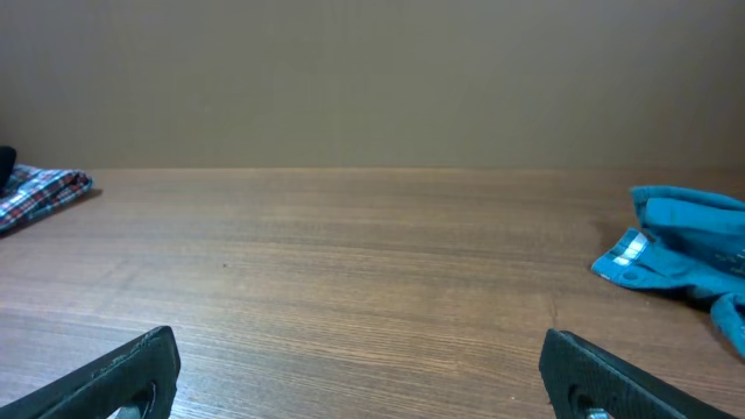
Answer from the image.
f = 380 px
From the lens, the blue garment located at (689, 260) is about 33.7 cm away.
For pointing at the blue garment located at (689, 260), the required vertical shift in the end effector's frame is down.
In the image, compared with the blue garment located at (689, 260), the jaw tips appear lower.
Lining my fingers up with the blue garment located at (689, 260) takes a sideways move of 28.8 cm to the right.
